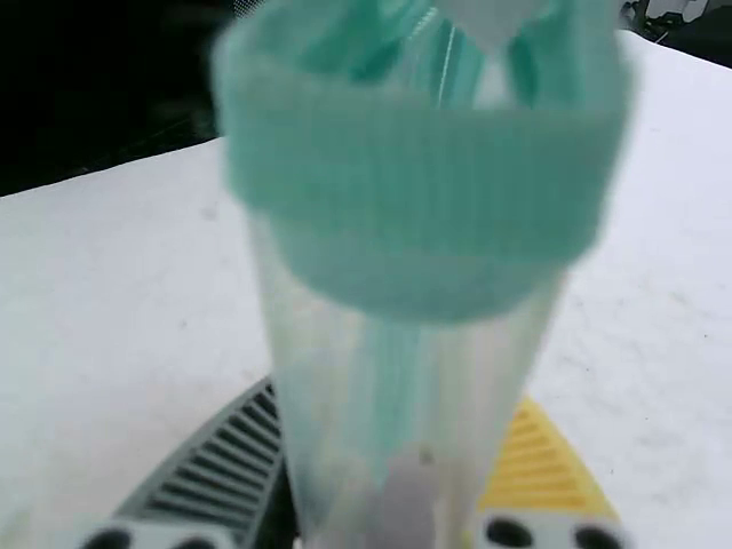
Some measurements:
Judging by depth only, is the surface at (193,502) nearer to the viewer than the surface at (724,144)?
(a) No (b) Yes
b
what is distance of the surface at (103,318) to the camera
(a) 33.0 cm (b) 72.1 cm
a
Please tell me the depth of the surface at (129,334) as seen from the camera.
(a) 146.7 cm (b) 315.4 cm (c) 68.2 cm (d) 31.7 cm
d
Hey, which is nearer the camera, the surface at (699,436) or the surface at (93,390)?
(a) the surface at (699,436) (b) the surface at (93,390)
a
Estimate the true distance between the surface at (699,436) and the surface at (93,390).
(a) 15.4 cm (b) 30.7 cm
b
Roughly how far is the surface at (129,334) from the surface at (724,144) in the actual scene?
(a) 26.0 cm (b) 47.3 cm
b
